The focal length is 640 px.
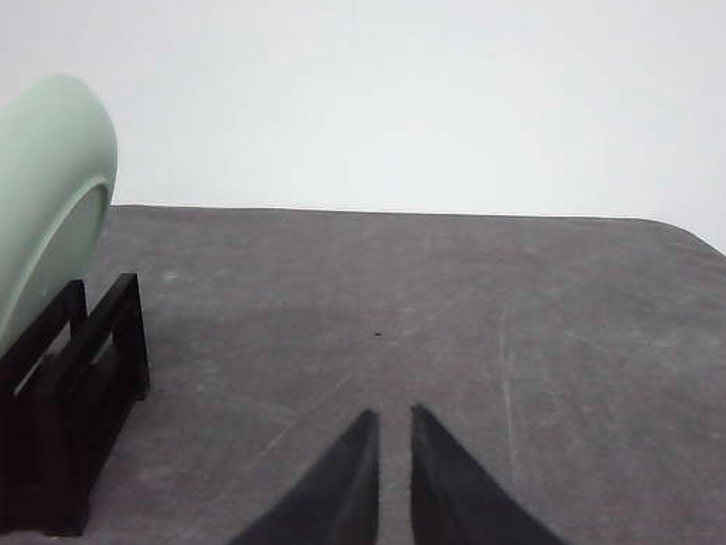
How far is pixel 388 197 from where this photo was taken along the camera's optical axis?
0.741 m

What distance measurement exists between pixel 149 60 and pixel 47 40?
0.101m

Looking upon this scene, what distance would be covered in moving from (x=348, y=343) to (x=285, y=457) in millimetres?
129

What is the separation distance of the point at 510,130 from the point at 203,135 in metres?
0.339

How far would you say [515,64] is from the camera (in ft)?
2.242

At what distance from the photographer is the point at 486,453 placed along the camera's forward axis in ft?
1.162

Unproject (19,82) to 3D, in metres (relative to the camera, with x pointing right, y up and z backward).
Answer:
(-0.358, 0.198, -0.691)

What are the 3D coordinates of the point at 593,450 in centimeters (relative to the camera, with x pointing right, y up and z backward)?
(13.1, -10.2, -35.9)

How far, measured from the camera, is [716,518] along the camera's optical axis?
31.3 cm

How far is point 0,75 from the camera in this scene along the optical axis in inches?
27.07

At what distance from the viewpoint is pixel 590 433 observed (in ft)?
1.225

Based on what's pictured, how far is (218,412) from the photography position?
38.2cm

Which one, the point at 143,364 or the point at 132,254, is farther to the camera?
the point at 132,254

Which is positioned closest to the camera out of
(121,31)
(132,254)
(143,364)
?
(143,364)

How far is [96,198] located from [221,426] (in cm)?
14.2

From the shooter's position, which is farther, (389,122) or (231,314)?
(389,122)

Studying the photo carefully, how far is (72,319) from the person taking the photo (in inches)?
13.64

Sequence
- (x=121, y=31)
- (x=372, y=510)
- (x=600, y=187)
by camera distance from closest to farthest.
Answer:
1. (x=372, y=510)
2. (x=121, y=31)
3. (x=600, y=187)

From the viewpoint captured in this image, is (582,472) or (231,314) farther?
(231,314)

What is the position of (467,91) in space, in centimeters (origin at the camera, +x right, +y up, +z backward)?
(11.4, 19.7, -69.4)

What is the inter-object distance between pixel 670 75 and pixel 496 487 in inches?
28.20

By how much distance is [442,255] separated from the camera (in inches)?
24.69

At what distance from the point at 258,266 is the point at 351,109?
0.226 metres
